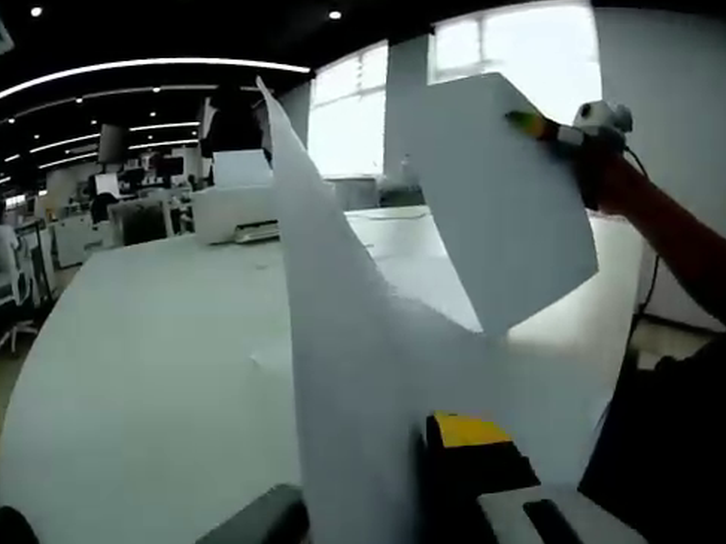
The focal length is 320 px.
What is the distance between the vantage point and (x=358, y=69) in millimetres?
3543

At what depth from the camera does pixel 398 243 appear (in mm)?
774

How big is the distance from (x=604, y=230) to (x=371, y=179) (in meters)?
1.529

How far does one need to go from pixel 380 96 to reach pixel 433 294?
3619mm

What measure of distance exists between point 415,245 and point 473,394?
545 mm

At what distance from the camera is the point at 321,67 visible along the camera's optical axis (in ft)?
13.078

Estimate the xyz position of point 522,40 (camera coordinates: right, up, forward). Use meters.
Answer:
(1.319, 2.077, 1.961)

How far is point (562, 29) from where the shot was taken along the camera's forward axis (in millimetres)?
1644

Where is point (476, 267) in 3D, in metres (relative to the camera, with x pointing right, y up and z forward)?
(0.116, 0.005, 0.309)

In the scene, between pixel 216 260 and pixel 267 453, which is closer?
pixel 267 453

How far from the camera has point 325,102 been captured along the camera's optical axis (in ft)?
13.603

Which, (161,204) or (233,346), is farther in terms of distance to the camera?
(161,204)

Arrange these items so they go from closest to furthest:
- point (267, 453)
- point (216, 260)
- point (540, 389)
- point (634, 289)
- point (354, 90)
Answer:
point (267, 453), point (540, 389), point (634, 289), point (216, 260), point (354, 90)

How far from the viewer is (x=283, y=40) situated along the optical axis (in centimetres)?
342.1

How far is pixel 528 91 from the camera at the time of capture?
2.092 m

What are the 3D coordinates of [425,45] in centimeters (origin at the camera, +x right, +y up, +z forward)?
(56.6, 240.8, 266.2)

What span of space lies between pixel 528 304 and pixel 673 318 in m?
2.519

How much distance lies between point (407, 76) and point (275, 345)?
11.342 ft

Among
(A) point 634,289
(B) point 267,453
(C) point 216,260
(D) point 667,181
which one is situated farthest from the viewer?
(D) point 667,181

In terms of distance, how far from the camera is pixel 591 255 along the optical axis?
0.328m

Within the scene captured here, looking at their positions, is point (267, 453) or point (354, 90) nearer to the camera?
point (267, 453)

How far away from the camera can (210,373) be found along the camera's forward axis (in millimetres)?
258

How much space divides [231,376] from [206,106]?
246.16 inches
